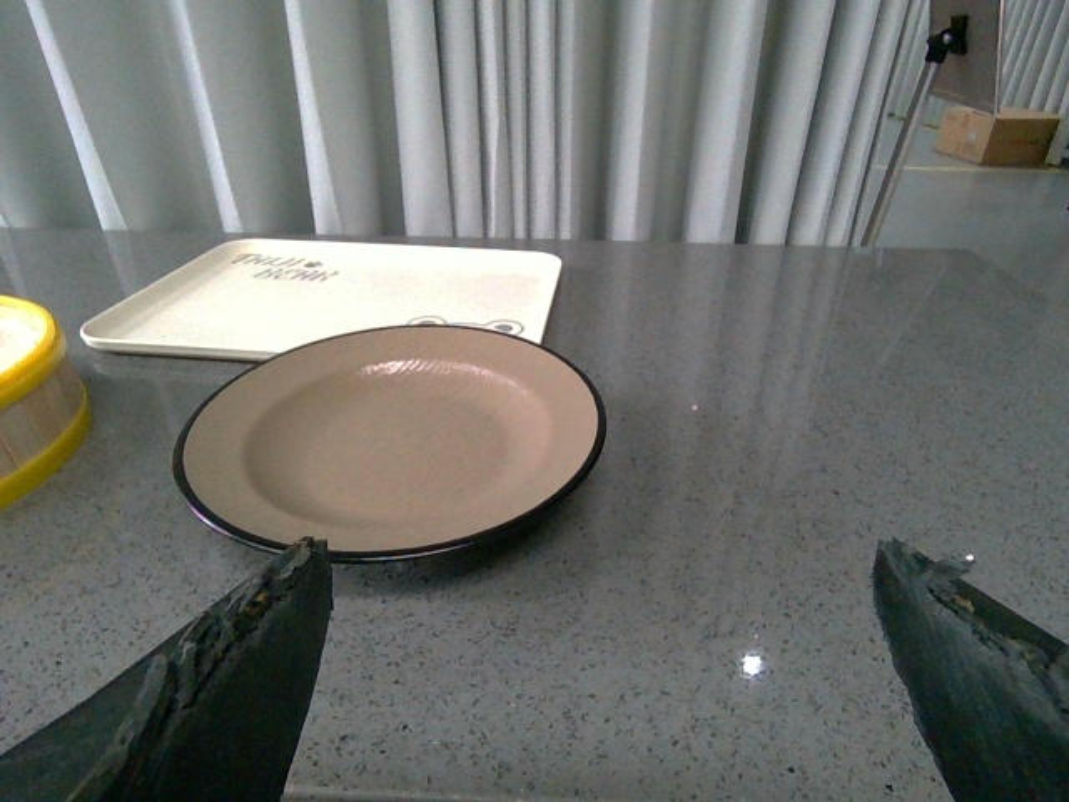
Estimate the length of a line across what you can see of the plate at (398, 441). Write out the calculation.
Physical size: about 21.3 cm
Edges: (176, 477), (604, 409)
Apparent size = sqrt((604 - 176)^2 + (477 - 409)^2) = 433 px
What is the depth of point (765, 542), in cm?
34.4
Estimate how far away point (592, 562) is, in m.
0.330
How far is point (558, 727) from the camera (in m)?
0.253
